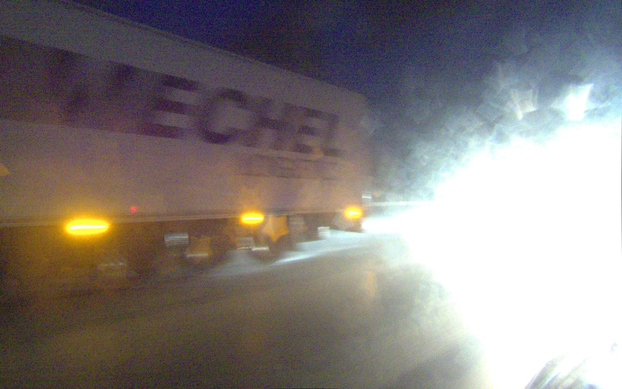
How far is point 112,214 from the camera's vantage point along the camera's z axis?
476 cm

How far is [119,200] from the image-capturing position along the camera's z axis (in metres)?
4.76

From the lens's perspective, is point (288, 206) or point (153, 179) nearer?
point (153, 179)

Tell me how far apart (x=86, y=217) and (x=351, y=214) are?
5.44 metres

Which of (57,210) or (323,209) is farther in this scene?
(323,209)

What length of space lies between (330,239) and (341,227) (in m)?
0.40

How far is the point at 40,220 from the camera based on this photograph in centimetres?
420

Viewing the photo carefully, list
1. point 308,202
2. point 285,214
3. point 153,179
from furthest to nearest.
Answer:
point 308,202
point 285,214
point 153,179

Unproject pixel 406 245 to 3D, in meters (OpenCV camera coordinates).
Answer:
(2.84, 1.50, 9.23)

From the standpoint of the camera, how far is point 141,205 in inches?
198

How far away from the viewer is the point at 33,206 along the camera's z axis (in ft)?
13.7

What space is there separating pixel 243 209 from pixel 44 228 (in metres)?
2.95

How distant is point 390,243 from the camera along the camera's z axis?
9.41 meters

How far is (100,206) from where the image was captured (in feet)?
15.2

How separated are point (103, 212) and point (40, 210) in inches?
27.5

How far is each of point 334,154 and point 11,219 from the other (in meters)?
5.87

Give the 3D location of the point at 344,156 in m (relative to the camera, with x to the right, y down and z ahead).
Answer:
(0.95, -0.83, 8.01)

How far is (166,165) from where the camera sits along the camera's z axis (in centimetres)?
529

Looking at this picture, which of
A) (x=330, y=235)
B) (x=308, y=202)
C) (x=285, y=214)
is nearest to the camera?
(x=285, y=214)

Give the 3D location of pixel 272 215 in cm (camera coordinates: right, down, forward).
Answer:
(-71, 49, 662)

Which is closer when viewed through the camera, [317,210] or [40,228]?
[40,228]

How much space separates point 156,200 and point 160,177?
365mm

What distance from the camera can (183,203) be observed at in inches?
212
